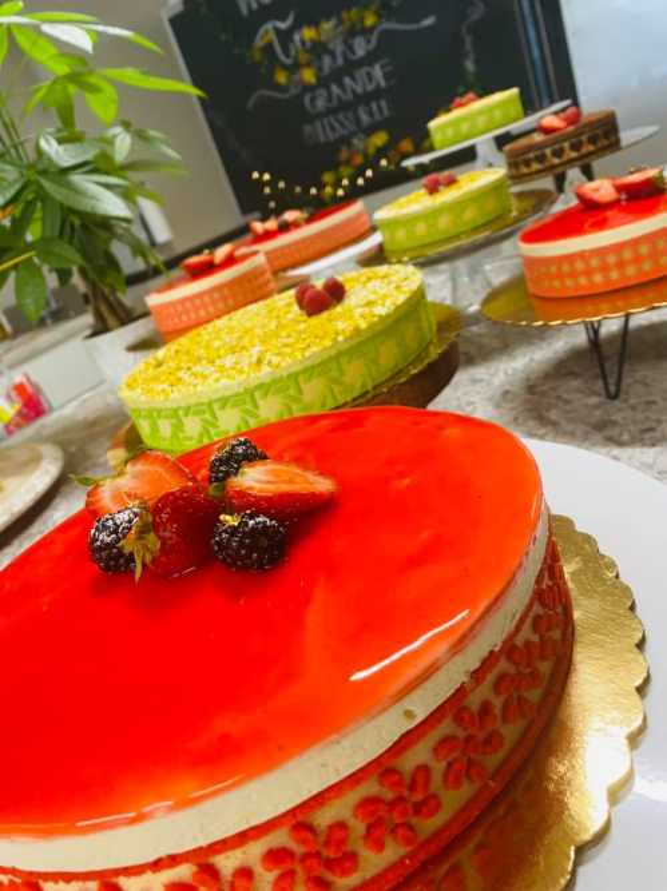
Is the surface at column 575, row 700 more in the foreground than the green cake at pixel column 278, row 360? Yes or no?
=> Yes.
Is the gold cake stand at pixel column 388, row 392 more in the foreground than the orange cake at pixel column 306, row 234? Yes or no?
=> Yes.
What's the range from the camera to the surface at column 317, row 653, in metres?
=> The depth is 0.64 metres.
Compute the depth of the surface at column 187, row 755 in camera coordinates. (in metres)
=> It's 0.63 metres away.
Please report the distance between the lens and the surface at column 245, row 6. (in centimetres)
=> Around 223 centimetres.
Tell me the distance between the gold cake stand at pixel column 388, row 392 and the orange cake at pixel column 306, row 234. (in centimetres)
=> It comes to 71 centimetres.
